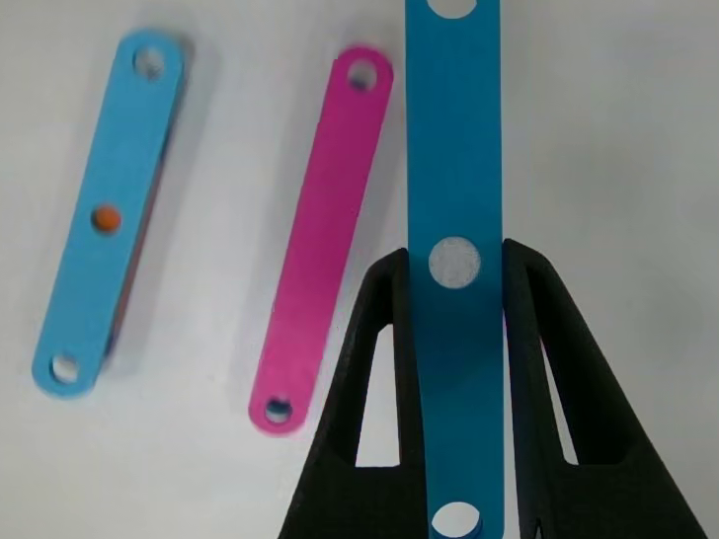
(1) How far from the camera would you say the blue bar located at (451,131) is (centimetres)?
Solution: approx. 13.4 cm
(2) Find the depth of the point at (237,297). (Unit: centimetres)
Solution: approx. 22.5 cm
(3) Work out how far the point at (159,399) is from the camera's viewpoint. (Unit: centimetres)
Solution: approx. 22.9 cm
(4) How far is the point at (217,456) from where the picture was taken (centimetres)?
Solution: approx. 23.2 cm
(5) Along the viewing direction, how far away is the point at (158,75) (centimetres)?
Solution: approx. 20.8 cm
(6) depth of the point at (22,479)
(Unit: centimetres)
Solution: approx. 23.2 cm
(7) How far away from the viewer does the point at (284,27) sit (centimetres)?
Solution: approx. 21.5 cm
